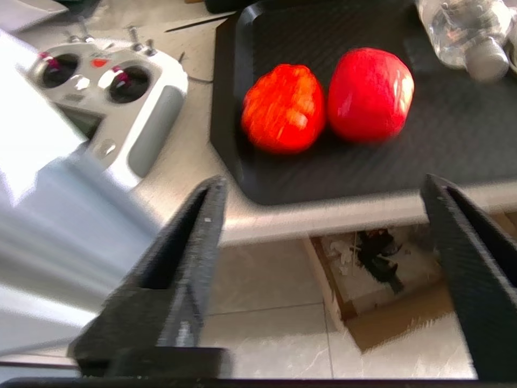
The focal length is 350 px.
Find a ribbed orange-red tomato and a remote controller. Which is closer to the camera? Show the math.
Ribbed orange-red tomato: pixel (283, 107), depth ≈ 32.8 cm
Remote controller: pixel (107, 97), depth ≈ 37.9 cm
Depths: 32.8 < 37.9
Answer: ribbed orange-red tomato
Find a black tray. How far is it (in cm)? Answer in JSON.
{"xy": [490, 139], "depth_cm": 34.8}
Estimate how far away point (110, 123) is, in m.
0.36
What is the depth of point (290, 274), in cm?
118.6
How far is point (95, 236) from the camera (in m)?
0.23
